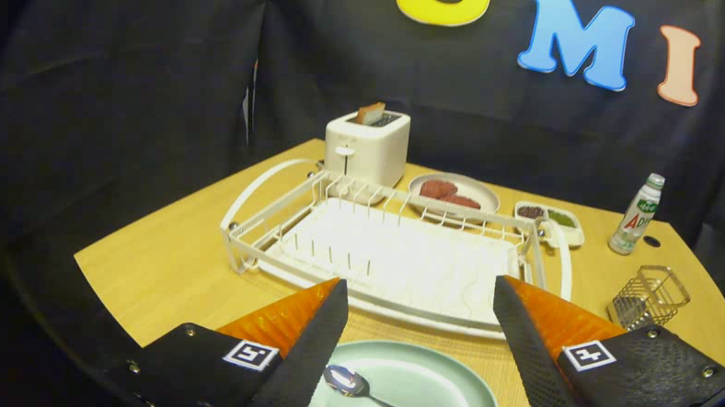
Find the distance between the toaster located at <367, 145> and the camera. No need to be exact. Reply in plain English.
Answer: The toaster located at <367, 145> sits about 20 inches away.
So how far is the bottle located at <638, 215> from the plate located at <439, 384>? No need to be exact. Reply in plain English.
Answer: Straight line: 21 inches.
Which sits closer to the camera, the rack located at <393, 246> or the dish located at <482, 195>, in this frame? Reply in plain English.
Answer: Closer: the rack
Range to point <195, 244>? No need to be exact. Reply in plain English.
Answer: Approximately 18 inches.
10 inches: is the bottle located at <638, 215> farther than that from the camera?
Answer: yes
